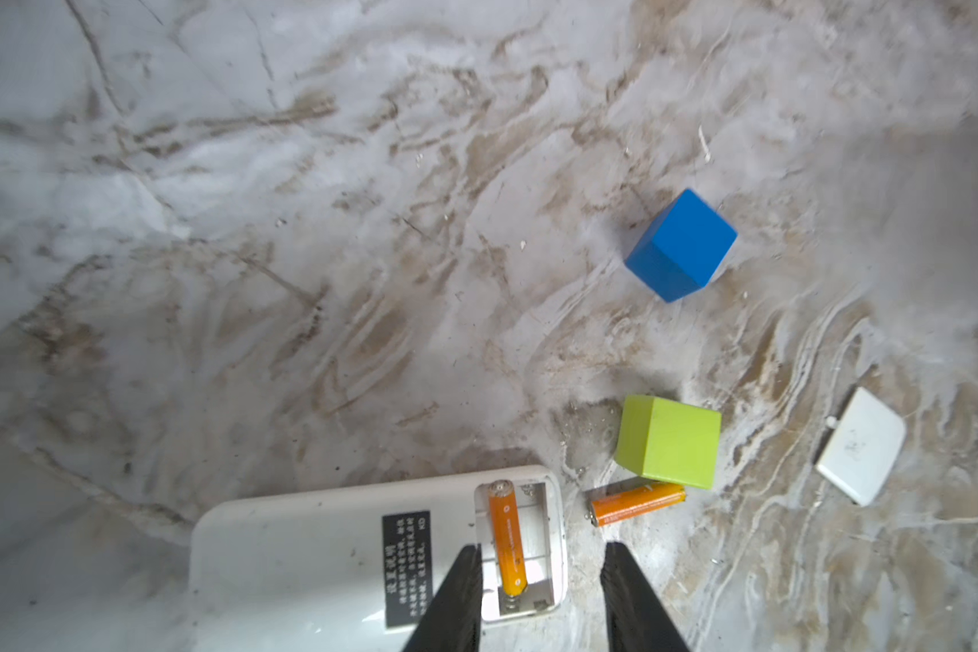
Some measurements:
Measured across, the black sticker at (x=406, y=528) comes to 1.7 cm.
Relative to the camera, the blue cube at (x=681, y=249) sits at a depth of 16.1 cm.
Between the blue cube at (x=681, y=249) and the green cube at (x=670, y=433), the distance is 7.1 cm.
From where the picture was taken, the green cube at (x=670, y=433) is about 15.3 cm away.
